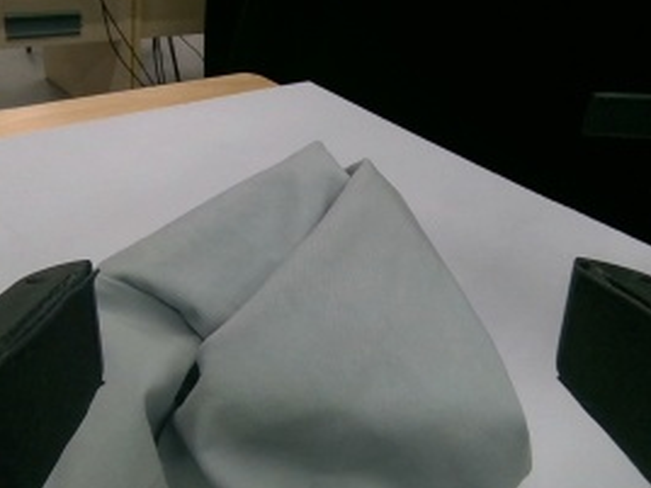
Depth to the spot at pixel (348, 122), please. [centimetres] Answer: Approx. 60.7 centimetres
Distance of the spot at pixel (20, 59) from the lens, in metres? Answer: Approx. 1.969 metres
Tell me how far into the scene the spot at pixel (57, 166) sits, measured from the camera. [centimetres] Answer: Approx. 40.1 centimetres
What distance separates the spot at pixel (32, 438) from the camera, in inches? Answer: Approx. 2.7 inches
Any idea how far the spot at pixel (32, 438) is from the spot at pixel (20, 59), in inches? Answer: Approx. 92.5 inches
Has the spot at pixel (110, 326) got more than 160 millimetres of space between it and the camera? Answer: Yes
